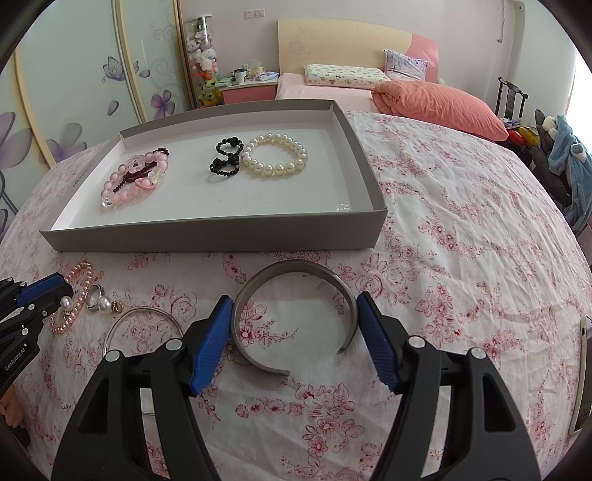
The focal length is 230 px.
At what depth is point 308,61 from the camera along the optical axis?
1.52 m

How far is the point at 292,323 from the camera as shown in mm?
118

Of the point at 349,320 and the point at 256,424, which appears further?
the point at 349,320

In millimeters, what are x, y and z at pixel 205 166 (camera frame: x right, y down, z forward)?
(-92, -75, 212)

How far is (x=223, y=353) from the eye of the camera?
0.11 m

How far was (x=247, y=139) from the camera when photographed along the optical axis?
0.24 m

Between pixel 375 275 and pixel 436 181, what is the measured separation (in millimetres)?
137

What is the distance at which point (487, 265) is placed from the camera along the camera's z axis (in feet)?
0.44

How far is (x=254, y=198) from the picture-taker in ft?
0.58

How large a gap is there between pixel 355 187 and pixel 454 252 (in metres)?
0.09

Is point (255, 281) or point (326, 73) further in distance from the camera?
point (326, 73)

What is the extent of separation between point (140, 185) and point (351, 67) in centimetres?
199.3

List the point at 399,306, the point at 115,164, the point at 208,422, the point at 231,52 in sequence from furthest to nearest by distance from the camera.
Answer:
the point at 231,52
the point at 115,164
the point at 399,306
the point at 208,422

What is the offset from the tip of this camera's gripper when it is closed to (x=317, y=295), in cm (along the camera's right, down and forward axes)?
(1.1, -0.5, -0.1)

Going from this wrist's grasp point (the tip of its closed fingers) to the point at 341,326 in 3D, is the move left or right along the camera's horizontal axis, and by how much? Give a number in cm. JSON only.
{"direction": "right", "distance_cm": 2.4}

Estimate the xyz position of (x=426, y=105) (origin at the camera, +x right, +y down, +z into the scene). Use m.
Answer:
(0.588, -0.606, 0.770)

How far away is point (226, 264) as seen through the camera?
142 mm

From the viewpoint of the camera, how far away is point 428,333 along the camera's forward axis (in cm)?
10.9

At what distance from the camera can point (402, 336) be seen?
0.08 metres

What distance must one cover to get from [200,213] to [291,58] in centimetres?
203.8

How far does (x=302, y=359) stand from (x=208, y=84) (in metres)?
2.15

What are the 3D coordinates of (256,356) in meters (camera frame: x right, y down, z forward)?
(-0.020, 0.060, 0.106)

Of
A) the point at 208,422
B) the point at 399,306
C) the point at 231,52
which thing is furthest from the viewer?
the point at 231,52

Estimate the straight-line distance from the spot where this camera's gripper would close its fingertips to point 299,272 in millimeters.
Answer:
19

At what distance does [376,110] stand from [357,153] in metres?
1.20

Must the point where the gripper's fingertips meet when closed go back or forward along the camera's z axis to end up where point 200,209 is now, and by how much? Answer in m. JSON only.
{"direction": "forward", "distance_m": 0.044}

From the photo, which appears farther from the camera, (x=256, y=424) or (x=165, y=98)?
(x=165, y=98)
